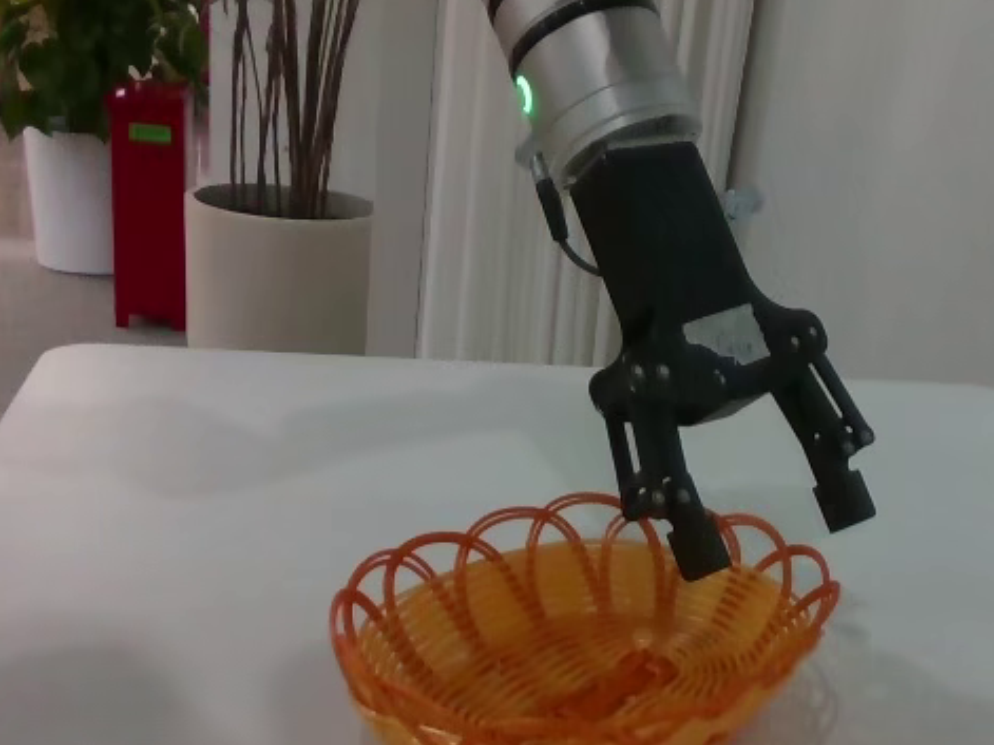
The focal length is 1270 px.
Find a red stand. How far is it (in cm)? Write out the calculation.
Location: (153, 112)
Edges: (150, 82), (158, 319)
Size in the image = sqrt((158 - 150)^2 + (319 - 82)^2) = 237 px
Physical size: about 57.7 cm
Depth = focal length * physical size / size in the image = 1270 * 57.7 / 237 = 309.2 cm
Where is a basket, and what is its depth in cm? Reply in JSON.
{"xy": [551, 676], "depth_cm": 42.7}
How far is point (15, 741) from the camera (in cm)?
37.0
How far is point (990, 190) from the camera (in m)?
1.222
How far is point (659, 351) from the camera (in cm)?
39.5
